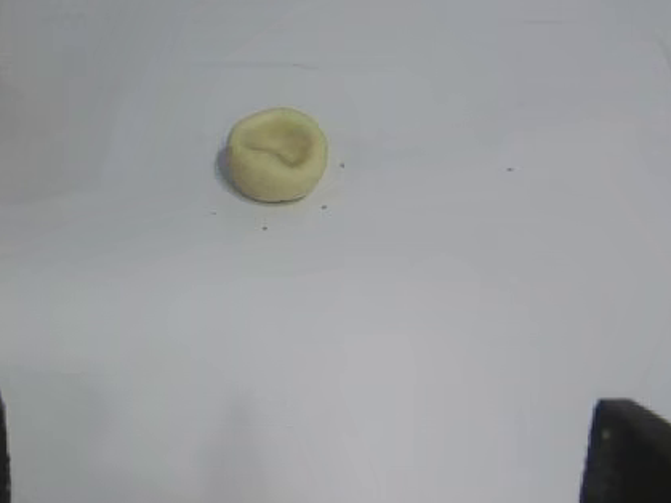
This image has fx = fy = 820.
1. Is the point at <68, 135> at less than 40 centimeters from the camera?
no
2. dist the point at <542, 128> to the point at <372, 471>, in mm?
260 millimeters
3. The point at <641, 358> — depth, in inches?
16.5 inches
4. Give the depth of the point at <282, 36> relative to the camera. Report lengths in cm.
59.7 centimeters
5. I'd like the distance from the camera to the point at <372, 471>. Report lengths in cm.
37.8 centimeters
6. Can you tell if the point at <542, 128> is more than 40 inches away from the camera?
no
